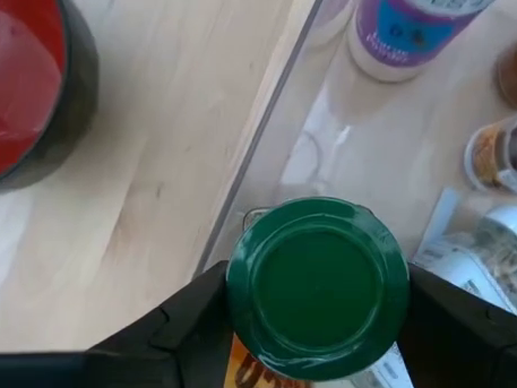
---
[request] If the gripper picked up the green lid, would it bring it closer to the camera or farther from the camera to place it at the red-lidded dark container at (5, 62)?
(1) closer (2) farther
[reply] 2
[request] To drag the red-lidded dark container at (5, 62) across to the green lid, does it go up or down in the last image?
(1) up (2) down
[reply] 2
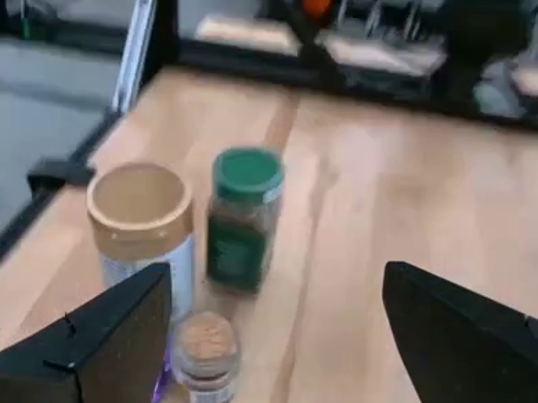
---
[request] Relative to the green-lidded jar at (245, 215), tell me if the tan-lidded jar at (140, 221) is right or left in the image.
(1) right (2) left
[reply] 2
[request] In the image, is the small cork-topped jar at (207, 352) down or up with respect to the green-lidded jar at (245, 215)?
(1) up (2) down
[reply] 2
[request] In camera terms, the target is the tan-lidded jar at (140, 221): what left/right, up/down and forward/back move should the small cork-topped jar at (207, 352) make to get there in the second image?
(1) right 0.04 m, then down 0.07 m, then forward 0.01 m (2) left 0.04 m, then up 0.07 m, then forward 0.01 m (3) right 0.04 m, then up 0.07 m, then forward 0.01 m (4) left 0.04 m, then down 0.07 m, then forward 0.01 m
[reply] 2
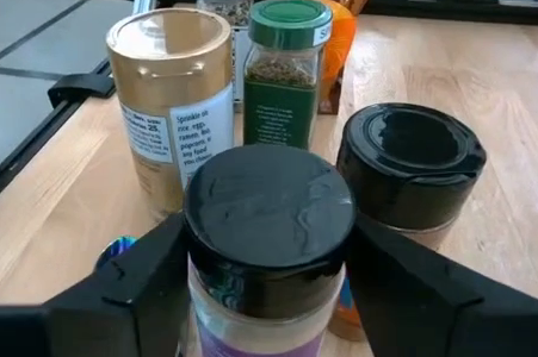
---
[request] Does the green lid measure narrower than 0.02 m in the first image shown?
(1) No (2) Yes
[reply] 1
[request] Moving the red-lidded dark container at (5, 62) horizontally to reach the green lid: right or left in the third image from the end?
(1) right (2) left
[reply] 1
